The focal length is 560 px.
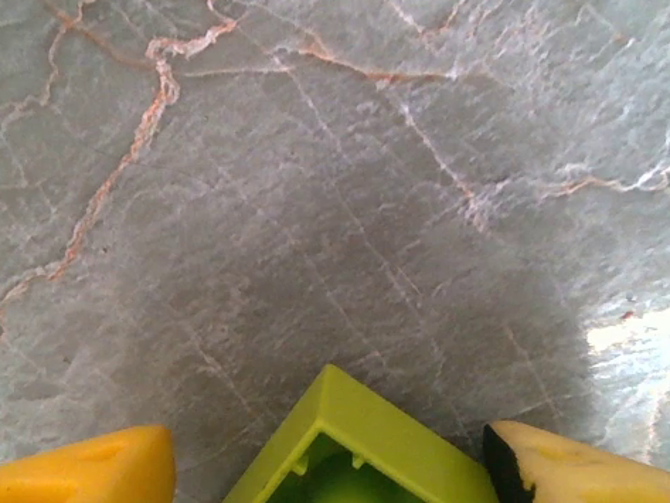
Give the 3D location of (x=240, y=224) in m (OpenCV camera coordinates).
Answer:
(-0.015, -0.004, 0.089)

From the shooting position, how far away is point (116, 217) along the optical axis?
0.09 metres

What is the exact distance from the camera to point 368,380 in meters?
0.09

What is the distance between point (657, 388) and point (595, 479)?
0.093 feet

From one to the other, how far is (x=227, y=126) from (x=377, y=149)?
24 mm

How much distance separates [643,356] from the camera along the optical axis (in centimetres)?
9.0

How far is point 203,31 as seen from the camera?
0.274 ft

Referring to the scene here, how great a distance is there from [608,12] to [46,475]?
0.331 ft

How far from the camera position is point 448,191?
0.09m

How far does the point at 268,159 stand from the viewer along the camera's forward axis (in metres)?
0.09

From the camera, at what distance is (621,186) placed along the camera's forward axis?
8.5 centimetres

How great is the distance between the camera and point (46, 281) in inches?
3.67

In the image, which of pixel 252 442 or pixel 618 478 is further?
pixel 252 442

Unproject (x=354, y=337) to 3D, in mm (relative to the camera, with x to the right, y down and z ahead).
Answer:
(3, 14, 92)

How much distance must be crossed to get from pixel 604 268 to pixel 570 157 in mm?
18

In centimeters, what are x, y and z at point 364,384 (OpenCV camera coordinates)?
(0.5, 2.2, 9.4)

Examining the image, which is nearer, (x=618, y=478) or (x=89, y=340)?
(x=618, y=478)

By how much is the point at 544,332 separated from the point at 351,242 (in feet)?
0.11

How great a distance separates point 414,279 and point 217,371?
1.46 inches

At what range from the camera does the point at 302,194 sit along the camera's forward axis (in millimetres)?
88
